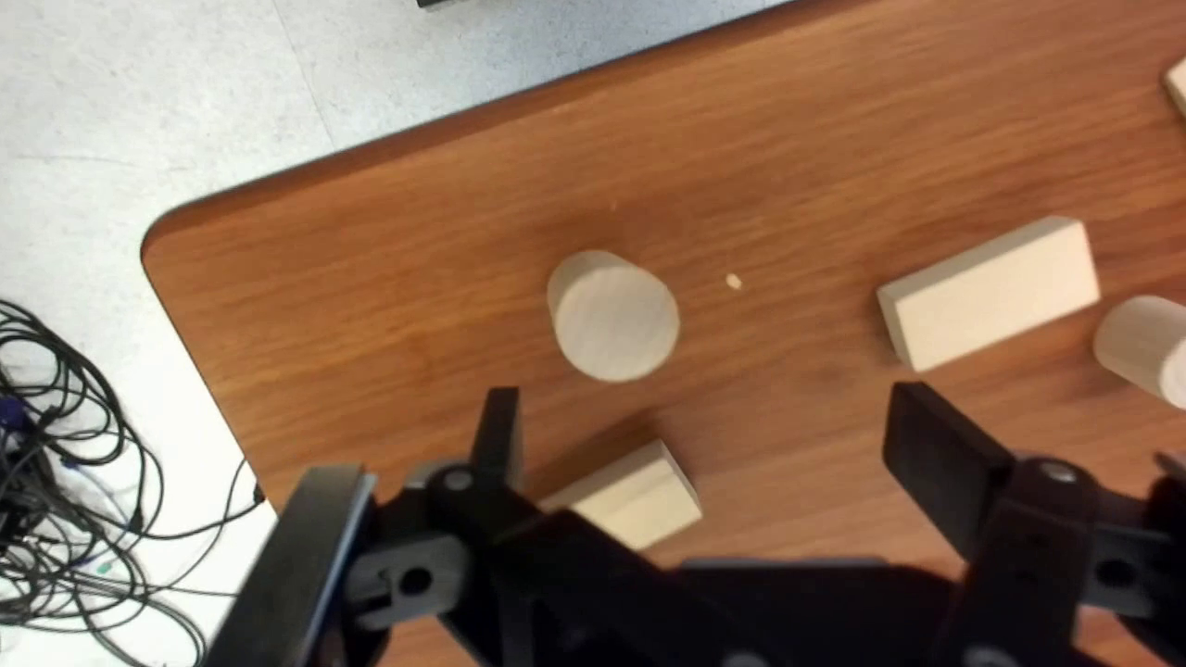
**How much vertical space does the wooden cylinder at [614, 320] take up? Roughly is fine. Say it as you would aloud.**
three centimetres

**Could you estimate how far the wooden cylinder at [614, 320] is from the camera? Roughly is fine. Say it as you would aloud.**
twenty centimetres

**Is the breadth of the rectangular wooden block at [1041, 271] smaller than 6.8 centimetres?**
yes

